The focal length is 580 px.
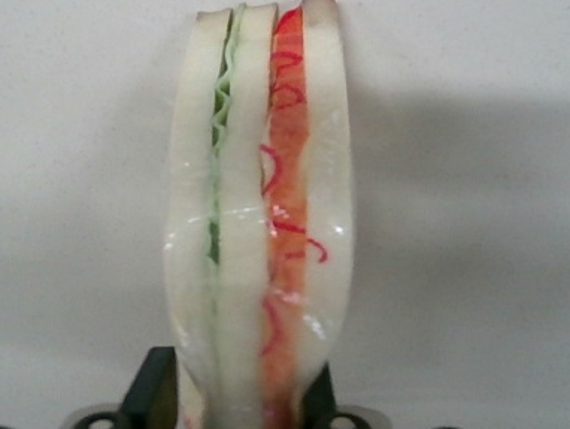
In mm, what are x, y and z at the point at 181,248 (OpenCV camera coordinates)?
(-24, 8, 137)

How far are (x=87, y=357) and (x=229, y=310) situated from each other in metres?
0.132

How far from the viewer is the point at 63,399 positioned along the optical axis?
0.814ft

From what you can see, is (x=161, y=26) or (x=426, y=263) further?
(x=426, y=263)

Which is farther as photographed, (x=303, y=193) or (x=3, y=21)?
(x=3, y=21)

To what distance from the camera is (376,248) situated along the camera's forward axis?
0.215 metres

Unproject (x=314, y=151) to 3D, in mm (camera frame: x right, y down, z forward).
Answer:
(7, -16, 145)

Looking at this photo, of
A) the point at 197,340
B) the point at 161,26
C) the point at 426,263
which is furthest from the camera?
the point at 426,263

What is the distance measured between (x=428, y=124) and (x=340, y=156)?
0.066m

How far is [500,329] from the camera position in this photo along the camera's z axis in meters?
0.224

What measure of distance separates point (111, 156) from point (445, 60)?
0.121 m

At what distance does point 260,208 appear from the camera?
0.456ft

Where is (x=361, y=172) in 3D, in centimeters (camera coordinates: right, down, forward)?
(2.7, -1.5, 20.4)

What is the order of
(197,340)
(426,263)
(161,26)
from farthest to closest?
(426,263), (161,26), (197,340)

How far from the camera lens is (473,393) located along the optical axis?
0.772 feet

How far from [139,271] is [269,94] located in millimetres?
101

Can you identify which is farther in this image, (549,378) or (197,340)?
(549,378)

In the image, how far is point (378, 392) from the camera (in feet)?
0.780

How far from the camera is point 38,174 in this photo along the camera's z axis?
21.2 centimetres

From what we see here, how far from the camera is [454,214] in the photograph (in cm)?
20.8

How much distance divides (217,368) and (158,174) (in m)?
0.096

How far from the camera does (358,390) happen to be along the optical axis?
0.780ft

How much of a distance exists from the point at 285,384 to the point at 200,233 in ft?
0.130
